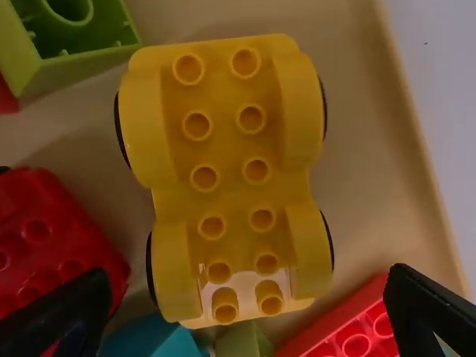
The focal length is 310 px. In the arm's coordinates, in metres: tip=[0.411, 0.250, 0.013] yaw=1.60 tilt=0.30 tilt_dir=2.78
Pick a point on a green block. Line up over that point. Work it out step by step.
Green block: pixel (69, 34)
Spot straight below the gripper: (247, 276)
Error right in the picture ≈ -0.050 m
Error up in the picture ≈ 0.073 m
Picture right, in the arm's axes = (cos(yaw), sin(yaw)) = (cos(1.60), sin(1.60)) = (-0.029, 1.000)
Picture up, in the arm's axes = (-sin(yaw), cos(yaw)) = (-1.000, -0.029)
Move = error right × picture right + error up × picture up = -0.050 × (-0.029, 1.000) + 0.073 × (-1.000, -0.029) = (-0.072, -0.052) m
New position = tip + move = (0.411, 0.250) + (-0.072, -0.052) = (0.339, 0.198) m
Distance to move = √((-0.072)² + (-0.052)²) = 0.089 m
Lined up already (within 0.02 m)? 0.089 ≥ 0.02, so no
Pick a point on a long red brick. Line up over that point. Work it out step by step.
Long red brick: pixel (347, 329)
Spot straight below the gripper: (247, 276)
Error right in the picture ≈ 0.044 m
Error up in the picture ≈ -0.037 m
Picture right, in the arm's axes = (cos(yaw), sin(yaw)) = (cos(1.60), sin(1.60)) = (-0.029, 1.000)
Picture up, in the arm's axes = (-sin(yaw), cos(yaw)) = (-1.000, -0.029)
Move = error right × picture right + error up × picture up = 0.044 × (-0.029, 1.000) + (-0.037) × (-1.000, -0.029) = (0.036, 0.045) m
New position = tip + move = (0.411, 0.250) + (0.036, 0.045) = (0.447, 0.295) m
Distance to move = √(0.036² + 0.045²) = 0.058 m
Lined up already (within 0.02 m)? 0.058 ≥ 0.02, so no
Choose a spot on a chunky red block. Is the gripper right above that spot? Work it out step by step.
Chunky red block: pixel (49, 248)
Spot straight below the gripper: (247, 276)
Error right in the picture ≈ -0.065 m
Error up in the picture ≈ 0.008 m
Picture right, in the arm's axes = (cos(yaw), sin(yaw)) = (cos(1.60), sin(1.60)) = (-0.029, 1.000)
Picture up, in the arm's axes = (-sin(yaw), cos(yaw)) = (-1.000, -0.029)
Move = error right × picture right + error up × picture up = -0.065 × (-0.029, 1.000) + 0.008 × (-1.000, -0.029) = (-0.006, -0.065) m
New position = tip + move = (0.411, 0.250) + (-0.006, -0.065) = (0.405, 0.185) m
Distance to move = √((-0.006)² + (-0.065)²) = 0.065 m
Lined up (within 0.02 m)? 0.065 ≥ 0.02, so no
